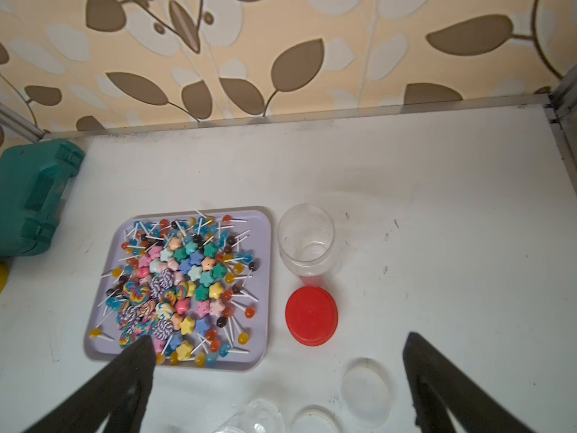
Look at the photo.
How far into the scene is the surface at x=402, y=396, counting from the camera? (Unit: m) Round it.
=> 0.30 metres
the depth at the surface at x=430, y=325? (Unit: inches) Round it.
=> 13 inches
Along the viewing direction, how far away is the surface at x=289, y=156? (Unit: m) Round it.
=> 0.45 metres
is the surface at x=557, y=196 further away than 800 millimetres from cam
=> nope
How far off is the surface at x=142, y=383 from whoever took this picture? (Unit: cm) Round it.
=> 9 centimetres
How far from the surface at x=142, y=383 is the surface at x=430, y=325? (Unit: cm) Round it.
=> 34 centimetres
